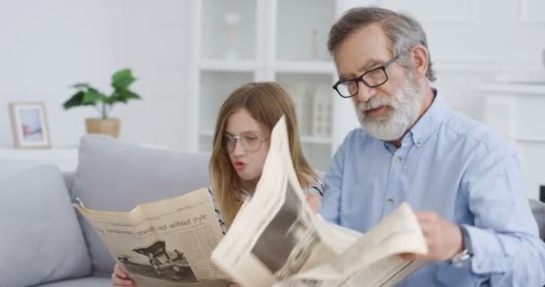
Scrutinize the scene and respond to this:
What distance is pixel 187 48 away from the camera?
4.60m

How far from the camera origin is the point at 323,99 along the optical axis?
13.0ft

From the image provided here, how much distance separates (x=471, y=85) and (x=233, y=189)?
2.11 meters

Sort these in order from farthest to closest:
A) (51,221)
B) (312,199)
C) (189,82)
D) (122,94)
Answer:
(189,82) > (122,94) > (51,221) > (312,199)

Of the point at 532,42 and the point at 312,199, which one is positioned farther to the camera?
the point at 532,42

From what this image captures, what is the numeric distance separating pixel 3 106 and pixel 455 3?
7.22 feet

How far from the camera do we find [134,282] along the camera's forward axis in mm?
1880

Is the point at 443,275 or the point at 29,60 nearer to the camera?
the point at 443,275

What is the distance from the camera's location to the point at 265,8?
404 cm

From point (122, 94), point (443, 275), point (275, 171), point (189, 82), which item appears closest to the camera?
point (275, 171)

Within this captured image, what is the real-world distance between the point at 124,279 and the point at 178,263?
307 millimetres

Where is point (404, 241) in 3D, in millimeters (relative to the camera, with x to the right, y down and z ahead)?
(161, 120, 995)

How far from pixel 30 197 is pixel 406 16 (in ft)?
4.34

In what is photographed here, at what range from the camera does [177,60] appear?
15.2 feet

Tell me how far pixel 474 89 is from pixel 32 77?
2.13 meters

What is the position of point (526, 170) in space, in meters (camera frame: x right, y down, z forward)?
(1.08, 0.12, 3.46)

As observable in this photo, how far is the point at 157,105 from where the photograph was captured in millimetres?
4680

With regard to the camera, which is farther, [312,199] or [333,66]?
[333,66]

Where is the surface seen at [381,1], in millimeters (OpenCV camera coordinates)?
(532, -694, 3988)

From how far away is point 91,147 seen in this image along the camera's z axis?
248 centimetres

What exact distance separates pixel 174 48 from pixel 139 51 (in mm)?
211

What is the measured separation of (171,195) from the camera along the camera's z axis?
231cm

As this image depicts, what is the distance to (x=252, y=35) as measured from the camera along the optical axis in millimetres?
4191
